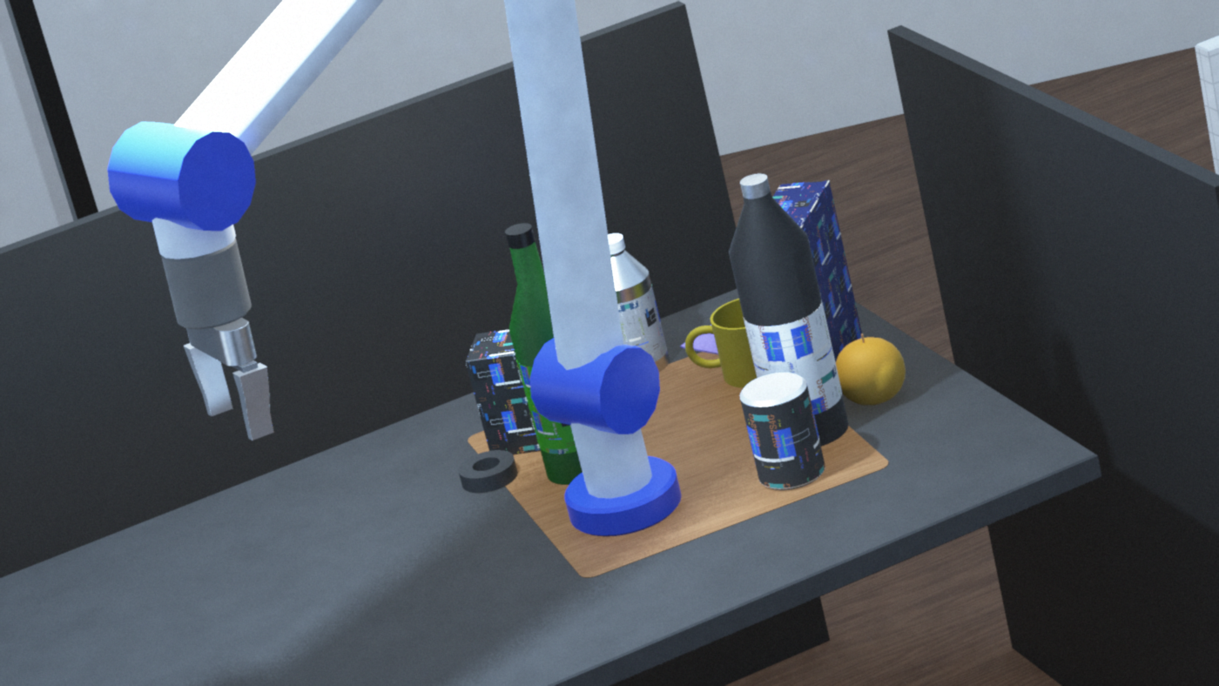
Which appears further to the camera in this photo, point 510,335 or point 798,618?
point 798,618

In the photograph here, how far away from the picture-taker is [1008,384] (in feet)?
14.08

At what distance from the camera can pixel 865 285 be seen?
5764mm

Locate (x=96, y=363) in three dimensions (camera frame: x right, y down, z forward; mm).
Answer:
(-623, 25, 4177)

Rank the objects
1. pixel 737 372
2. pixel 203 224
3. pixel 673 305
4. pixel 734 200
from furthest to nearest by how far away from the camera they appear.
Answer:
pixel 734 200 → pixel 673 305 → pixel 737 372 → pixel 203 224

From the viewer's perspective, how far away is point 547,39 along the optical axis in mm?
3555

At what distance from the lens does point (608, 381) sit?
11.993 feet

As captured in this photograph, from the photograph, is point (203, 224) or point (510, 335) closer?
point (203, 224)

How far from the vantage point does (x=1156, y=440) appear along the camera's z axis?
395.2 cm

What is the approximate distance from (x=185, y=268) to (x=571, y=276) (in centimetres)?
52.5

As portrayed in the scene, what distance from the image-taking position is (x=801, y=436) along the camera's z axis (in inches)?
146.10

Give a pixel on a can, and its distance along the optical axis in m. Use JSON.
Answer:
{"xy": [782, 431], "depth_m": 3.702}

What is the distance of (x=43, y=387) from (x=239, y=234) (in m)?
0.30

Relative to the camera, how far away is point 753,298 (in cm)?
374.6

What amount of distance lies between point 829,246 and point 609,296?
37.3 centimetres

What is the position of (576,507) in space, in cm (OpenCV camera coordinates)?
(-3.5, 17.8, 373.8)

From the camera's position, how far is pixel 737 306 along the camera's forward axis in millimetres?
4032

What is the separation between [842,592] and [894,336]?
2.918 ft
